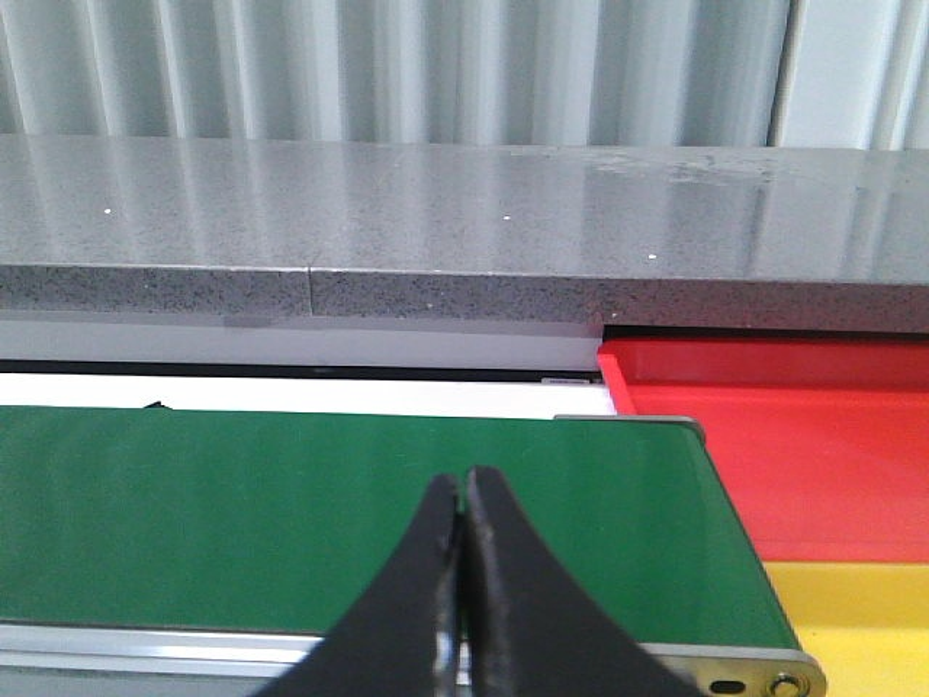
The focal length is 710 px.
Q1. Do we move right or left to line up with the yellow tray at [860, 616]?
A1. Right

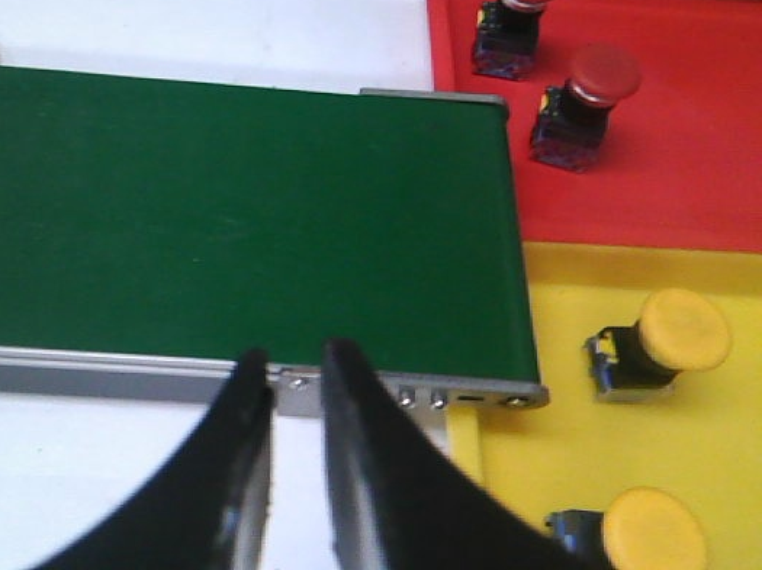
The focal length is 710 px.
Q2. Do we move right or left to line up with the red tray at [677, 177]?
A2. Right

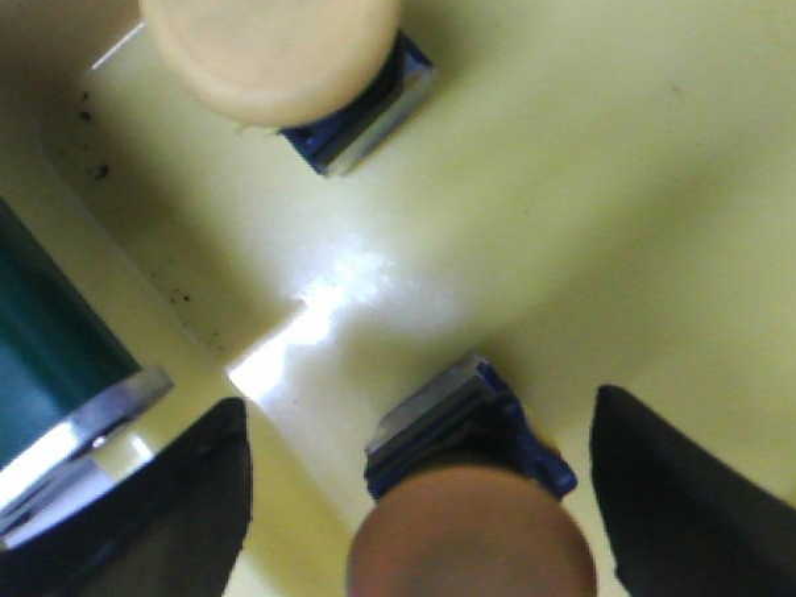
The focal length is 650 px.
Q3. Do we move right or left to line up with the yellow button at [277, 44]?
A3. Left

